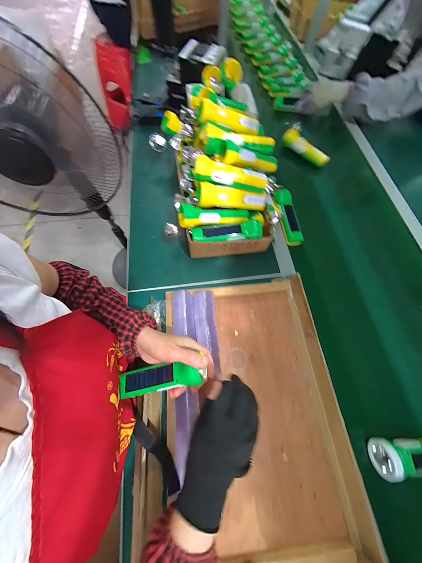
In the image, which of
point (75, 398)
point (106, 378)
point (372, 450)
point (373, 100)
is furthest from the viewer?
point (373, 100)

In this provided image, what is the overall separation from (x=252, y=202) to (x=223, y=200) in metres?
0.075

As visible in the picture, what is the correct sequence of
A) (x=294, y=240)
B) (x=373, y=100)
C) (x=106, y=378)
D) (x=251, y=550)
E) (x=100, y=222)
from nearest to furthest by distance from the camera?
(x=106, y=378), (x=251, y=550), (x=294, y=240), (x=373, y=100), (x=100, y=222)

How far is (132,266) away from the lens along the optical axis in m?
0.513

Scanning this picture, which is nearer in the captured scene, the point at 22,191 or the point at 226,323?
the point at 226,323

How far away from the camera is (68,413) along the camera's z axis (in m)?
0.195

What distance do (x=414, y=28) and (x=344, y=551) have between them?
5.044 ft

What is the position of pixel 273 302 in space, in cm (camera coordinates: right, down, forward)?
(15.1, 5.0, 46.6)

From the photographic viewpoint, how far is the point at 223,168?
41.6 centimetres

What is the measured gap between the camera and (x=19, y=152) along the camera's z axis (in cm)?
42.3

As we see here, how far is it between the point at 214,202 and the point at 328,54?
103.4 centimetres

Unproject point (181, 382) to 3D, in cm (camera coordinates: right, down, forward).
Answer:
(-4.8, 16.2, 30.7)

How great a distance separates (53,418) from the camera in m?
0.181

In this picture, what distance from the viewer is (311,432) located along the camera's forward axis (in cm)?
37.2

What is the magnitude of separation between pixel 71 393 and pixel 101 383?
0.132ft

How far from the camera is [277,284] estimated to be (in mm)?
474

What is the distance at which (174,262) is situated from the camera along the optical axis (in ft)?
1.695

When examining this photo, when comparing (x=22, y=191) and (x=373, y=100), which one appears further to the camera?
(x=373, y=100)

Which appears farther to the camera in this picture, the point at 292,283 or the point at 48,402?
the point at 292,283

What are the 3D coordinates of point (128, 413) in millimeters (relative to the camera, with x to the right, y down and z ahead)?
(-141, 224, 326)

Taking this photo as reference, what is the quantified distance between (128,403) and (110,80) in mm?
2348

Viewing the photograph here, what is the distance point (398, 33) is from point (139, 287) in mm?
1333

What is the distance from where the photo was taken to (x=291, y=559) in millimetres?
304
